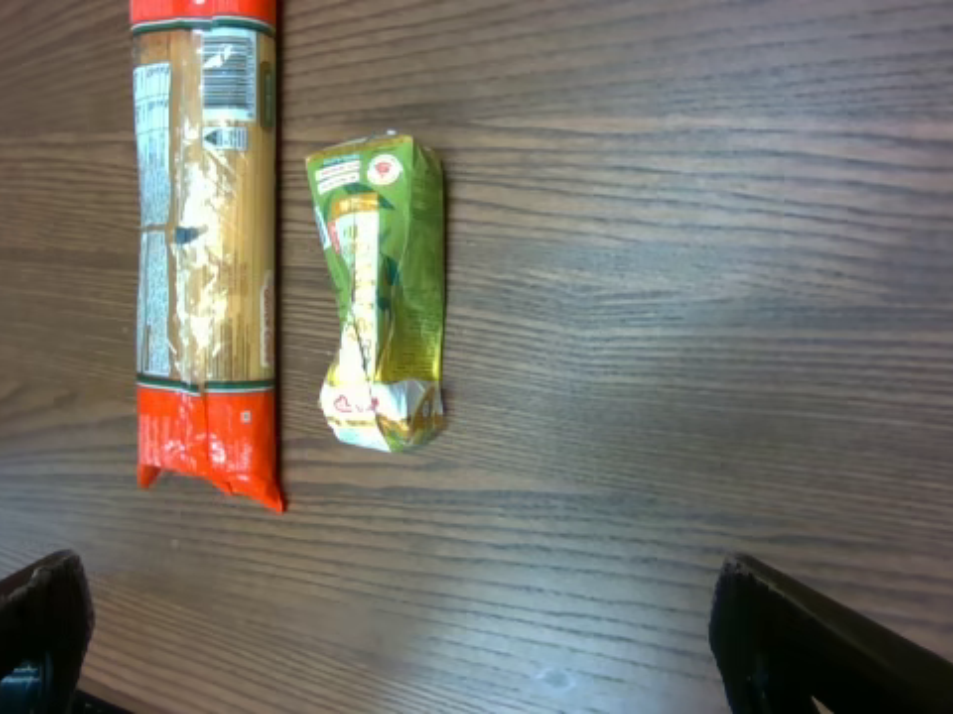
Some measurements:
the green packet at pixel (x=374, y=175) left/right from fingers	Left: 1.1 cm.
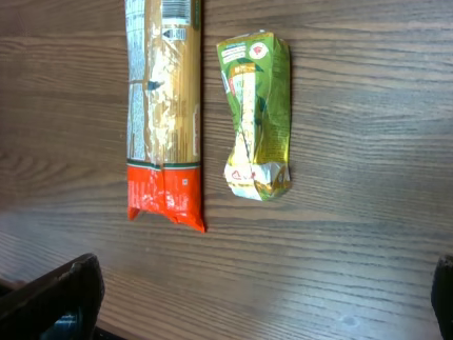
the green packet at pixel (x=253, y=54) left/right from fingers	Left: 1.1 cm.
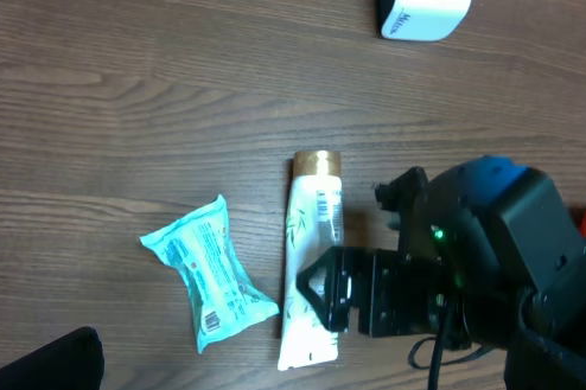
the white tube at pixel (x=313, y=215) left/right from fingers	Right: 1.5 cm.
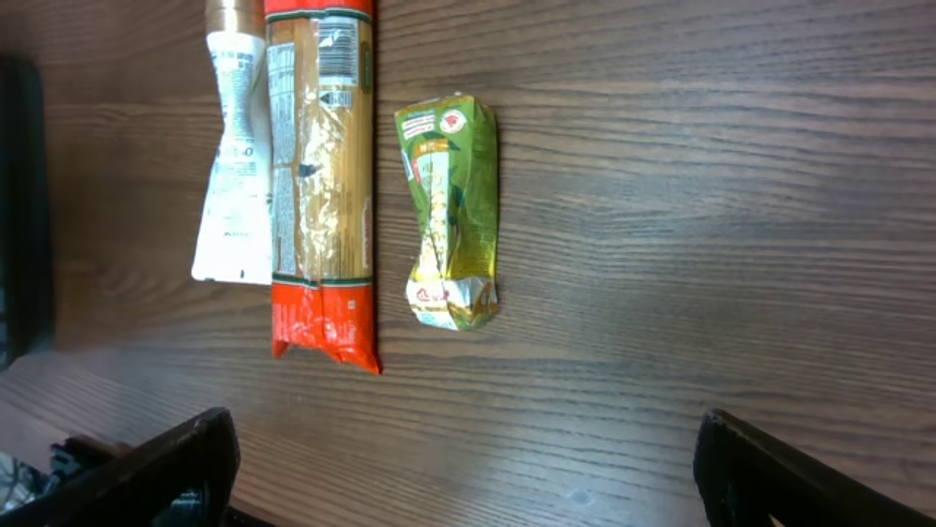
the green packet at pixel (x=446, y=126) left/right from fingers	Left: 1.1 cm.
